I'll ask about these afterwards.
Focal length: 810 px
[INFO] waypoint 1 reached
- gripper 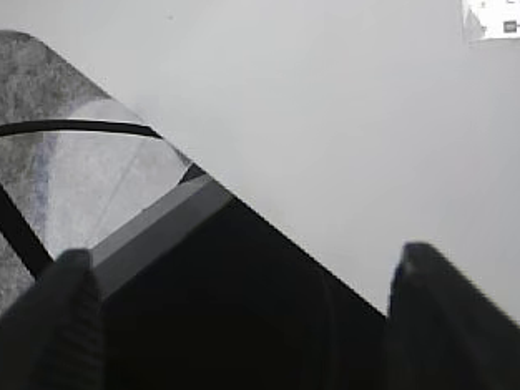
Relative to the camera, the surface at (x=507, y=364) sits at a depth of 3.5 inches.
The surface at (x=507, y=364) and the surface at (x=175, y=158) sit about 48.0 inches from each other.
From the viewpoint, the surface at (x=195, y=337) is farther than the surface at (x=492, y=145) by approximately 10.8 inches.
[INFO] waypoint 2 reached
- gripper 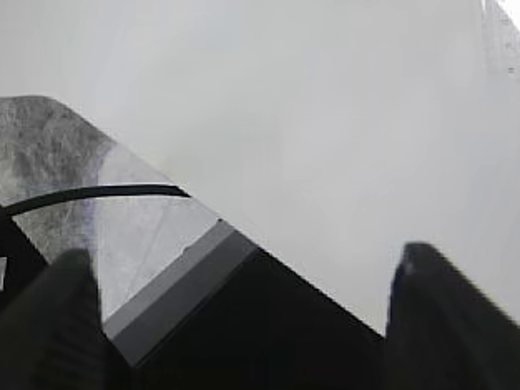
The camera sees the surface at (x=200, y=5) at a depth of 16.2 inches.
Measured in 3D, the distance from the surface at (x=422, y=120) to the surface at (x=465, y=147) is 0.9 inches.
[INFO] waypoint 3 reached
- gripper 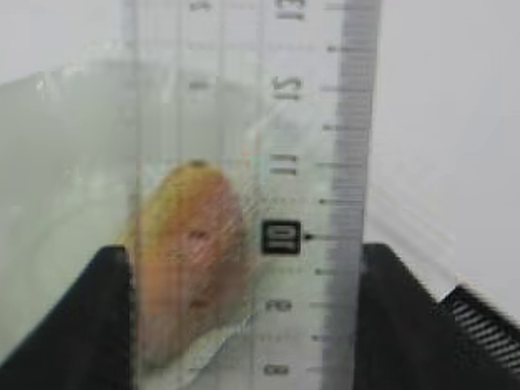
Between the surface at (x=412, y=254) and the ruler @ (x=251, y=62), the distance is 14.8 inches.
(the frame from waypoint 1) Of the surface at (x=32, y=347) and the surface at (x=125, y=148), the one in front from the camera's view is the surface at (x=32, y=347).
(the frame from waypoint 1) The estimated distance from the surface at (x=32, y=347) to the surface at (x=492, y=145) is 11.8 inches.
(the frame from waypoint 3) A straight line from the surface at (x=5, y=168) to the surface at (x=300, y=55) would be 14.7 inches long.
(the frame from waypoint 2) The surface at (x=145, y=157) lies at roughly 17.0 inches from the camera.
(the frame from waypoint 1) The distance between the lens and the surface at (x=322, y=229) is 15.4 inches.
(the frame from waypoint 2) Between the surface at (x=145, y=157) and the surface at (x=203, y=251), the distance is 20.4 inches.
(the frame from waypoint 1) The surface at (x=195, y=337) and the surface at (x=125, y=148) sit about 29.3 inches from each other.
